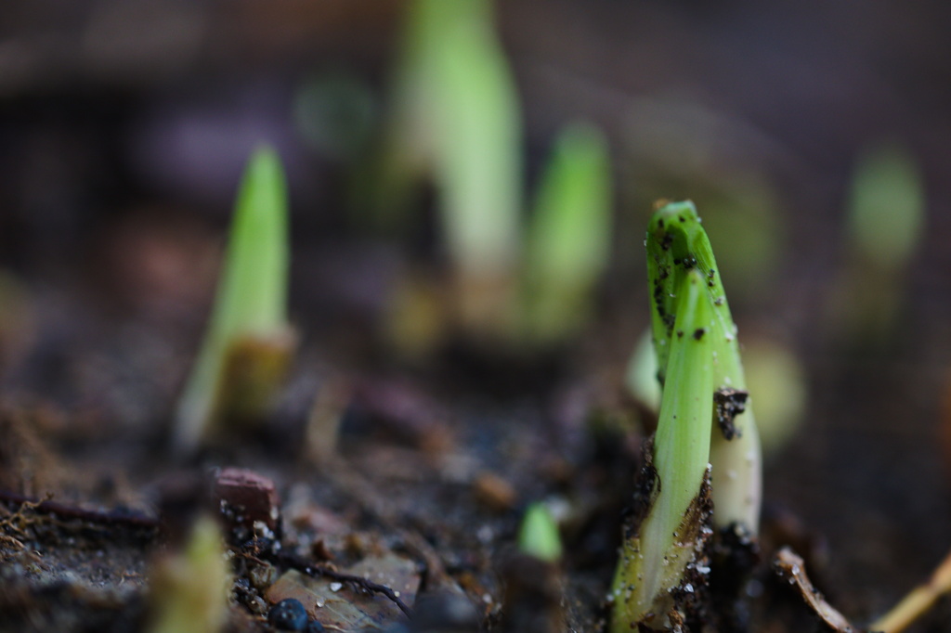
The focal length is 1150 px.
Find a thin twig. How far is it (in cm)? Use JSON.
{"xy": [337, 577], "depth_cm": 11.6}
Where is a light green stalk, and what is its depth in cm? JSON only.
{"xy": [673, 469], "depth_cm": 10.8}
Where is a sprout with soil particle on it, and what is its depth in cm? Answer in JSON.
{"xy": [686, 430], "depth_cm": 10.7}
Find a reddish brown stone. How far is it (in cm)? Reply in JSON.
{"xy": [247, 498], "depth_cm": 11.6}
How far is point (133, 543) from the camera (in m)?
0.12
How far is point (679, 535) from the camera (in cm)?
10.9
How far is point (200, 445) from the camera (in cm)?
14.3
